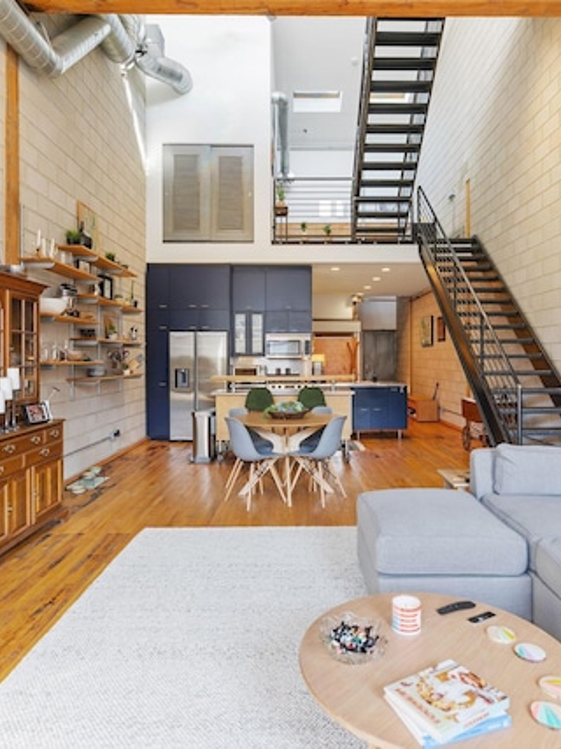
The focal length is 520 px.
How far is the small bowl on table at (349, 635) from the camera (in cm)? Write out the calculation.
Endpoints: (320, 638), (386, 638)
Physical size ≈ 19.5 cm
Size in pixels = 386 − 320 = 66 px
Depth = focal length × physical size ÷ size in pixels = 520 × 19.5 ÷ 66 = 153.6 cm
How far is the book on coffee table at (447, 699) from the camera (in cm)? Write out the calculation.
Endpoints: (404, 725), (505, 694)
Physical size ≈ 26.1 cm
Size in pixels = √((505 − 404)² + (725 − 694)²) = 106 px
Depth = focal length × physical size ÷ size in pixels = 520 × 26.1 ÷ 106 = 128.0 cm
